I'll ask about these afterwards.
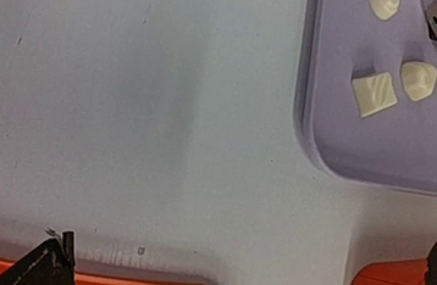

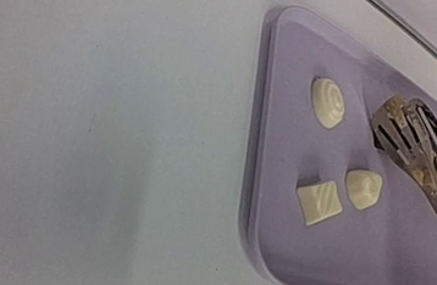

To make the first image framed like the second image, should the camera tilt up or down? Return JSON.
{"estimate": "up"}
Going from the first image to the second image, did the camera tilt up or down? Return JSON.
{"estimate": "up"}
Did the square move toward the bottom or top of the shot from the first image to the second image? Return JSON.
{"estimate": "bottom"}
